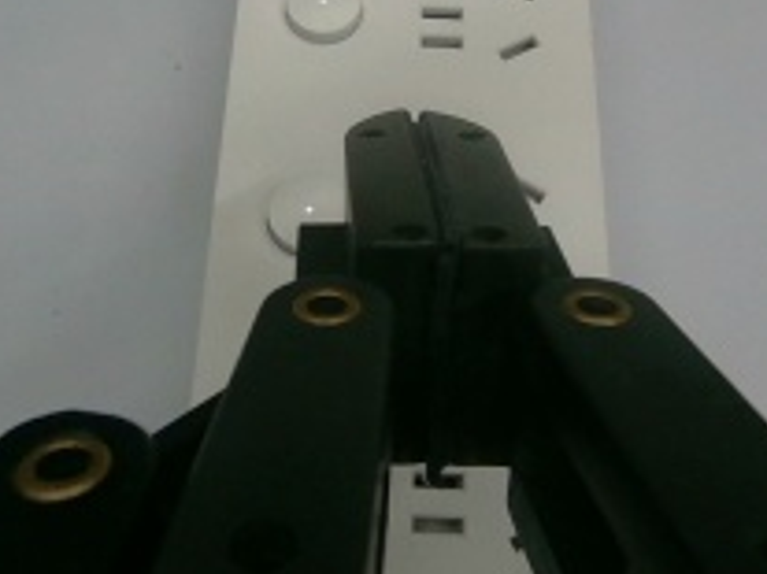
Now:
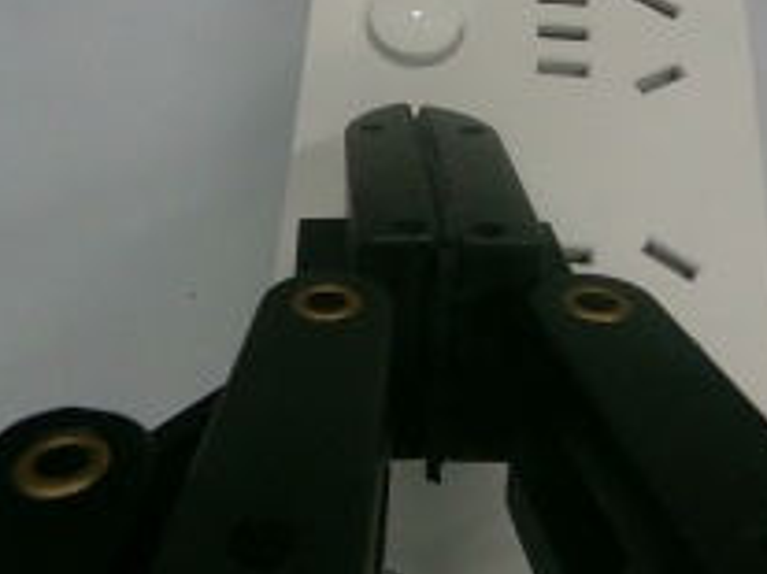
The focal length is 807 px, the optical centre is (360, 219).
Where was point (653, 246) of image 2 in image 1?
out of view
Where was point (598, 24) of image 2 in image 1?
out of view
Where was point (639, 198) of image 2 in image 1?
out of view
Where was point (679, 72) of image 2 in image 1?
out of view
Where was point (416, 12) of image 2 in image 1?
out of view
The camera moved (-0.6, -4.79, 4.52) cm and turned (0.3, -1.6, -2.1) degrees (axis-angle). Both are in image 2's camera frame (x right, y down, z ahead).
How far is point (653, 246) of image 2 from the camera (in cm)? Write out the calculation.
Match in image 1: out of view, so can't triangulate
Depth by eye: about 11.3 cm
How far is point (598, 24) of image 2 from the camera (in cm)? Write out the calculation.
Match in image 1: out of view, so can't triangulate
Depth by eye: about 12.6 cm
